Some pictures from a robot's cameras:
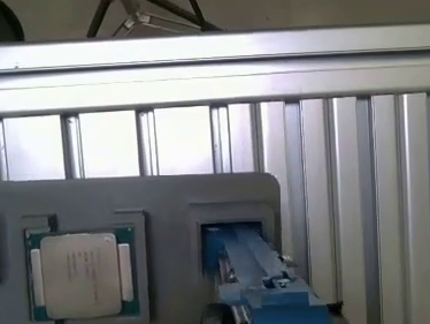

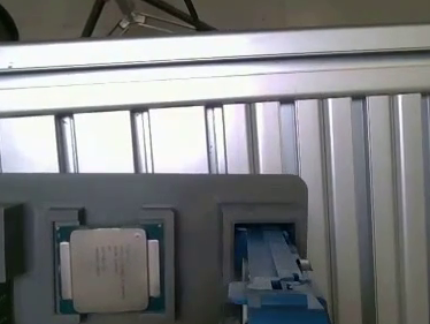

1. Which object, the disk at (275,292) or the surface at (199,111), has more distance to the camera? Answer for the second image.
The surface at (199,111), by depth.
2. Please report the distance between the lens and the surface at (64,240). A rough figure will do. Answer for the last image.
Estimated at 23cm.
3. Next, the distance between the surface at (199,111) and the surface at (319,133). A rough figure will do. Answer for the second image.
~7cm
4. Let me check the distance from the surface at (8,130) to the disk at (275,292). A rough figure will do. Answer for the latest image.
18cm or so.
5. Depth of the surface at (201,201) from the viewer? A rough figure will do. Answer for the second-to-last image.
The depth is 24cm.
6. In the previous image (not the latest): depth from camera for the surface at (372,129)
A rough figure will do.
Somewhere near 25cm.
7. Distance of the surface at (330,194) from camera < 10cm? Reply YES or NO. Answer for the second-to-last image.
NO
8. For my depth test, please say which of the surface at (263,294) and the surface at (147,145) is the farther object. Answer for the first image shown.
The surface at (147,145) is farther.
